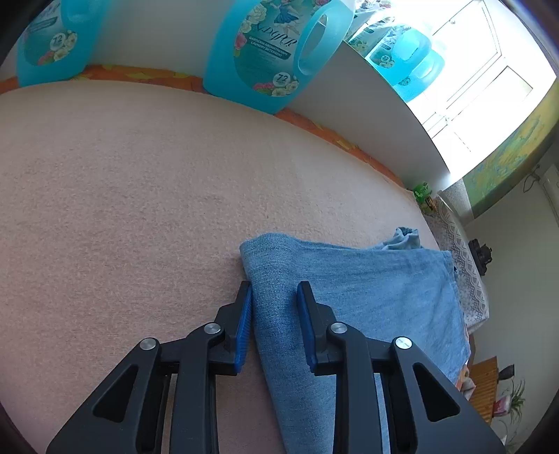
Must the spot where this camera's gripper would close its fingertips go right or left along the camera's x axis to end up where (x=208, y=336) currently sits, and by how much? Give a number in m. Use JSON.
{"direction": "left", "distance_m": 0.024}

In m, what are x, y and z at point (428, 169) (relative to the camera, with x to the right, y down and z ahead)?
(0.579, -0.235, 0.632)

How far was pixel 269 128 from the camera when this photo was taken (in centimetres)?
26.2

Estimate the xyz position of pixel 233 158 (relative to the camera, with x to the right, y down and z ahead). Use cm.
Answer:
(-3.7, -6.8, 18.9)

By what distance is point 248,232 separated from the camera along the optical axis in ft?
0.502

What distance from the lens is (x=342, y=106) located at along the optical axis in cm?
37.8

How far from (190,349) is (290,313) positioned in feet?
0.202

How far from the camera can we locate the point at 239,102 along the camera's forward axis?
0.265 m

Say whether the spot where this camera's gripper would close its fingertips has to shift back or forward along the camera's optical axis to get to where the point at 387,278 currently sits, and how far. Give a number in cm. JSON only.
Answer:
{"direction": "forward", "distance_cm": 6.0}

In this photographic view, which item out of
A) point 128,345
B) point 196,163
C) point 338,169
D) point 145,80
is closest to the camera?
point 128,345

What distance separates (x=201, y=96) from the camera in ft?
0.734

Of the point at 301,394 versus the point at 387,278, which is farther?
the point at 387,278

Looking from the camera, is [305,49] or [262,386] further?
[305,49]

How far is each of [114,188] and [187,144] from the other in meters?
0.078

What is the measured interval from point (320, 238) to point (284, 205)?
0.045 metres

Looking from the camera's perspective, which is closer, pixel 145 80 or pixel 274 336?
pixel 274 336

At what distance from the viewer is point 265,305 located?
0.362ft

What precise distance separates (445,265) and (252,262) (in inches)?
15.22

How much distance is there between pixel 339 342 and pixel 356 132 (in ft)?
1.640

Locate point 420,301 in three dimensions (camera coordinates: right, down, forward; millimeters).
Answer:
(170, 81, 199)

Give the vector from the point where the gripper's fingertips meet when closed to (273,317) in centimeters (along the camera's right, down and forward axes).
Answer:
(0.0, 1.0, -2.4)

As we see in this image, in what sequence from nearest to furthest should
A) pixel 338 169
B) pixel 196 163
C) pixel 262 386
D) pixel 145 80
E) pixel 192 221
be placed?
pixel 262 386 → pixel 192 221 → pixel 196 163 → pixel 145 80 → pixel 338 169

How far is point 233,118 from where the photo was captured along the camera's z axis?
229mm

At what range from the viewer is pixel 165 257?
110 mm

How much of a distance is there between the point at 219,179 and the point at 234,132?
0.265 ft

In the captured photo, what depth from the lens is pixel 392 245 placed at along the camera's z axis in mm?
243

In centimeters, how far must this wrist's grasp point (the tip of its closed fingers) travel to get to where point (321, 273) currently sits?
4.1
